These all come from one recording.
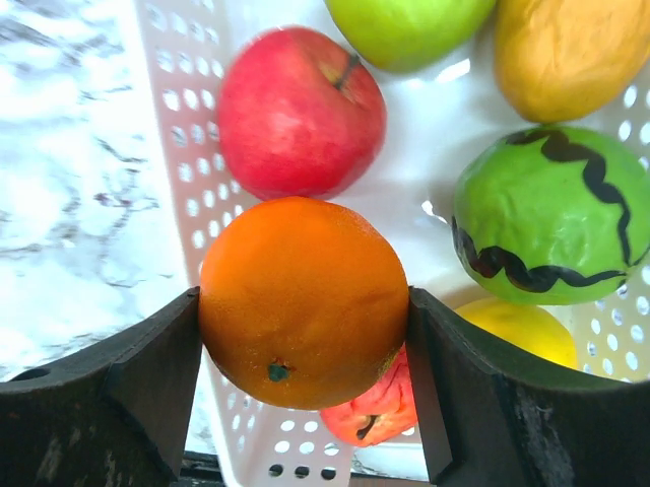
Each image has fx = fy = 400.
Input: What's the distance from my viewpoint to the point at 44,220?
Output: around 26.9 centimeters
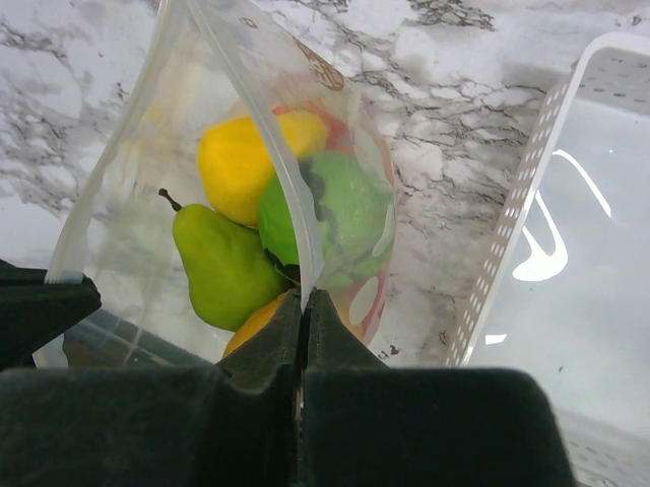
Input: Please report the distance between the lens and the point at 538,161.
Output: around 25.5 centimeters
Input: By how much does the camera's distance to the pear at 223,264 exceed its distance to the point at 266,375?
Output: around 16.9 centimeters
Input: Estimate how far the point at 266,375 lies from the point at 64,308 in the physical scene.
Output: around 11.8 centimeters
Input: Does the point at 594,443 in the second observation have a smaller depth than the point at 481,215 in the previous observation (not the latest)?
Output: no
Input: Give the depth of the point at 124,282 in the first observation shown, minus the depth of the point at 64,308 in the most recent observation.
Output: 12.7 centimeters
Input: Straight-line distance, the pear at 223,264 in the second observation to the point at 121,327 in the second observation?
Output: around 23.9 centimeters
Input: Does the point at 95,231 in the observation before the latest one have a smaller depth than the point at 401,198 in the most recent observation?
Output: yes
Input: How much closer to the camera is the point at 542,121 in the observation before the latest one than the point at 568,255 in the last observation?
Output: 16.0 centimeters
